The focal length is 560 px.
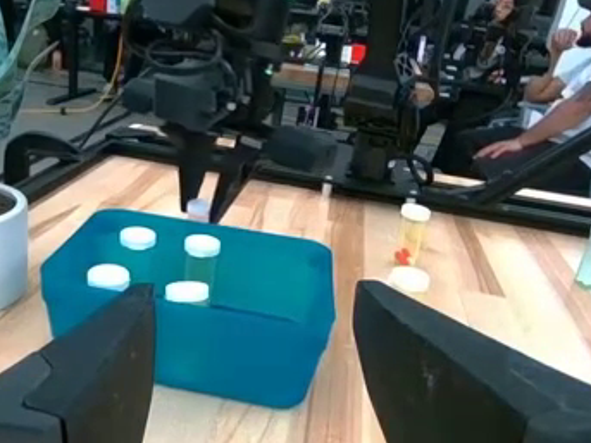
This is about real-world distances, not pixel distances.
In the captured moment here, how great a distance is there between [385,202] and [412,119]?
0.381 ft

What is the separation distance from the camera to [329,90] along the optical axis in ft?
7.181

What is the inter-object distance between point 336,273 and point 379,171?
0.829 ft

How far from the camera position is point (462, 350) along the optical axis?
3.09 inches

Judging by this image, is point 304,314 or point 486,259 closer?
point 304,314

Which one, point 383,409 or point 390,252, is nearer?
point 383,409

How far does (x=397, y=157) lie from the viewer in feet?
2.498

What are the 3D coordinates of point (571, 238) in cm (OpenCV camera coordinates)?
(33.7, 2.1, 74.8)

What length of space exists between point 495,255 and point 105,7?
4681 mm

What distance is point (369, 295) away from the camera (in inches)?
4.00

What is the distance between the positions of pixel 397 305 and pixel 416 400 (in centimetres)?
1.6

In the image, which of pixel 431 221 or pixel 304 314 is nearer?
pixel 304 314

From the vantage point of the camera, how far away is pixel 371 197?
76.9cm

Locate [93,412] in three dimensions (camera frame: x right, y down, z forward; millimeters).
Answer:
(-25, 24, 66)

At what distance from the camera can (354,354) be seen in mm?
436

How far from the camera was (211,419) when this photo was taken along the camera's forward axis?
34.1cm

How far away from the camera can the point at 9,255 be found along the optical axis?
38.4 centimetres
